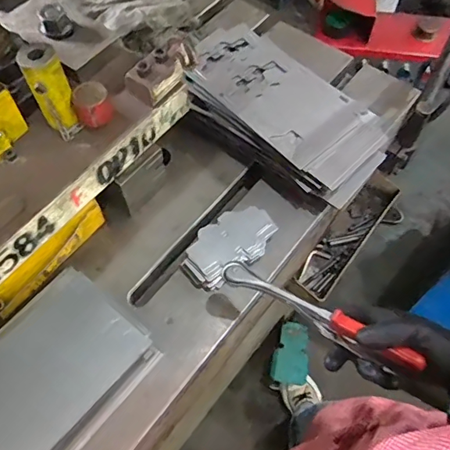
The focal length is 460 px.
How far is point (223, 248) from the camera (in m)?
0.57
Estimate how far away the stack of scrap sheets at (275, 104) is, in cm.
67.2
